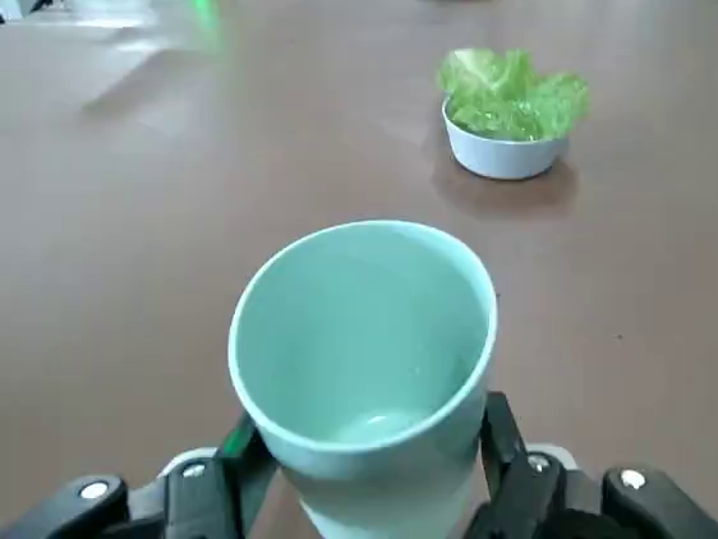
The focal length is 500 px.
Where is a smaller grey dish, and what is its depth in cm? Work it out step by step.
Pixel: (501, 155)
Endpoints: (446, 131), (552, 165)
Apparent size = √((552 - 446)² + (165 - 131)²) = 111 px
True size ≈ 9.8 cm
Distance from the camera = focal length · true size / apparent size = 500 · 9.8 / 111 = 44.1 cm
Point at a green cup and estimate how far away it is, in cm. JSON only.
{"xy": [364, 362], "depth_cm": 17.1}
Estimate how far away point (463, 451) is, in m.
0.12
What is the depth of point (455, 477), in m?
0.13
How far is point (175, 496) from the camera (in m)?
0.10
